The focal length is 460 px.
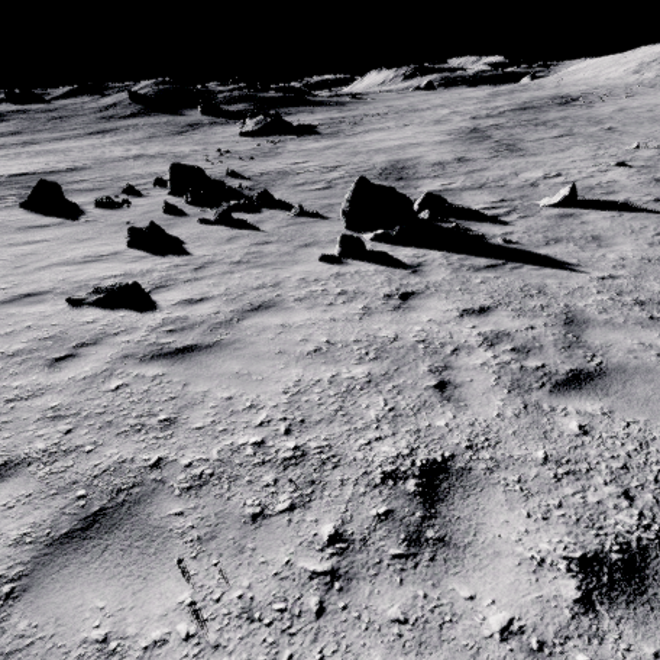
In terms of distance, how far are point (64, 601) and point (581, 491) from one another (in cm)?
320

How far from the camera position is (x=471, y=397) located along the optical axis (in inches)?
176

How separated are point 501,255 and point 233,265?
207 inches

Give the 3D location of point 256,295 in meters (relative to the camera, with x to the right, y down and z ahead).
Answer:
(-1.19, -0.56, 7.24)

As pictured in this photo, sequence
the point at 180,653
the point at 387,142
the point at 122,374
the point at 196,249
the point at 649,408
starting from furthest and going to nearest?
the point at 387,142 > the point at 196,249 > the point at 122,374 > the point at 649,408 > the point at 180,653

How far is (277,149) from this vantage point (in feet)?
107

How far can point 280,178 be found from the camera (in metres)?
21.1

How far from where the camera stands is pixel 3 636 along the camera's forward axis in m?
2.23

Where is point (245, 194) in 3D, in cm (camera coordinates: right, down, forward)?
(-343, -545, 1782)

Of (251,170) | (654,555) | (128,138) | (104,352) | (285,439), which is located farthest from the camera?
(128,138)

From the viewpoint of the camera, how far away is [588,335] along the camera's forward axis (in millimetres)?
5892

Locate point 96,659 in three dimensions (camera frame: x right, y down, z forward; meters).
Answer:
(-1.09, 1.51, 2.18)

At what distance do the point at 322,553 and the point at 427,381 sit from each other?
231 cm

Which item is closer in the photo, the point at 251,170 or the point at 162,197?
the point at 162,197

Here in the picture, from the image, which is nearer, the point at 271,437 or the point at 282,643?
the point at 282,643

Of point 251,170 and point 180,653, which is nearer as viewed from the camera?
point 180,653

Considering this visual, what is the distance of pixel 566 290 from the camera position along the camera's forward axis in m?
7.48

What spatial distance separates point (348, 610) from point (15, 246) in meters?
12.5

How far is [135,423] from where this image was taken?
3898mm

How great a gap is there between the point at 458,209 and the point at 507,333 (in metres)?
8.73

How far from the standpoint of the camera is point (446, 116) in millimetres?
47925

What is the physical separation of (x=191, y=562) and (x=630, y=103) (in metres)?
53.9

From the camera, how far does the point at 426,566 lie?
9.10 ft
